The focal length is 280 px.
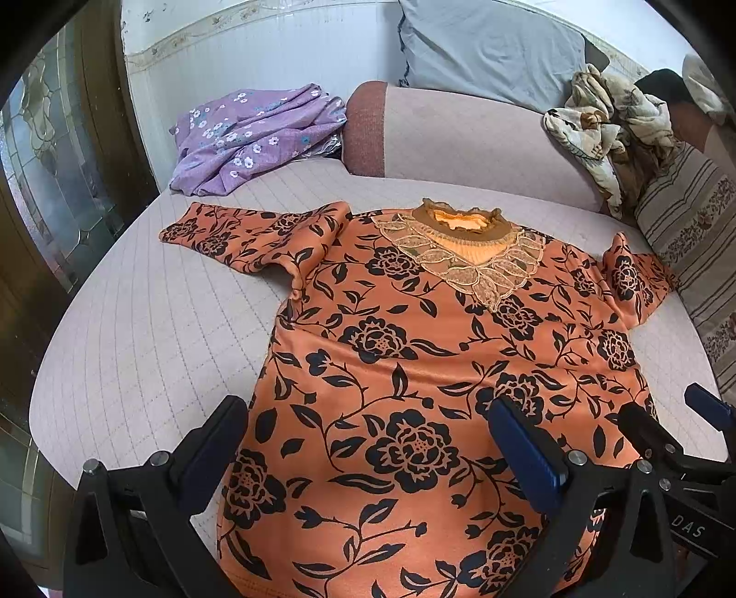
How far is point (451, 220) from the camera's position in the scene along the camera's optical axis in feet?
1.384

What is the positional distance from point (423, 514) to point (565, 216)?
0.644m

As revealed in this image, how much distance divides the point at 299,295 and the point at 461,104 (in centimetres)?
59.1

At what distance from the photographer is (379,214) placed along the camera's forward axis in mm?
429

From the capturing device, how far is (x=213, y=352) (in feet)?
0.885

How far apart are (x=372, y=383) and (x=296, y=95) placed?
80.9cm

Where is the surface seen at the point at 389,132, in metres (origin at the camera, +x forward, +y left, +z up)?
(0.524, -0.049, 0.400)

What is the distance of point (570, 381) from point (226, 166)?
713 millimetres

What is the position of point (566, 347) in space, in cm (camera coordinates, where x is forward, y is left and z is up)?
(26.9, -23.3, -3.7)

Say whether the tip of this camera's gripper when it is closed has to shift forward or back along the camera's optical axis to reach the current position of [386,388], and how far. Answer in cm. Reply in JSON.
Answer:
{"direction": "forward", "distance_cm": 10.9}

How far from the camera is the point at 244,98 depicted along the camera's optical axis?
578mm

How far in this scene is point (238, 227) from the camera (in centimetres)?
41.0

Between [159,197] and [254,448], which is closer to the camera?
[254,448]

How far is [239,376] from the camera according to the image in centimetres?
25.3

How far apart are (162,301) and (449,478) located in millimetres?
403

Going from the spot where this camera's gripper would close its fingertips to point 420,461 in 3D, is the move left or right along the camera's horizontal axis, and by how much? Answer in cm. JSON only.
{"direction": "right", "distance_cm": 4.2}

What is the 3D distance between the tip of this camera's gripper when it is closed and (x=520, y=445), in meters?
0.075

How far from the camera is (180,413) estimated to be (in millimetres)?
220

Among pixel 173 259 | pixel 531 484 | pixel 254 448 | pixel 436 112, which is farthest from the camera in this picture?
pixel 436 112

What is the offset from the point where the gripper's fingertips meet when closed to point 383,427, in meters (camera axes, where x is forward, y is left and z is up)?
(0.087, -0.014, -0.056)

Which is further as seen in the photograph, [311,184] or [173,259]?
[311,184]

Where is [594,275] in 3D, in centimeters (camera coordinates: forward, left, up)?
(35.7, -38.0, 6.7)

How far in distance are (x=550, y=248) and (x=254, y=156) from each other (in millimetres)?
610

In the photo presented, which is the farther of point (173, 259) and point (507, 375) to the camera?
point (173, 259)

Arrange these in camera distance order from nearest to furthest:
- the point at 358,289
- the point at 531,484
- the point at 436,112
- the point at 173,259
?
1. the point at 531,484
2. the point at 358,289
3. the point at 173,259
4. the point at 436,112

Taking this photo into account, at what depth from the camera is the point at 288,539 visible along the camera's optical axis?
0.514 feet

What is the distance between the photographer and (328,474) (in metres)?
0.192
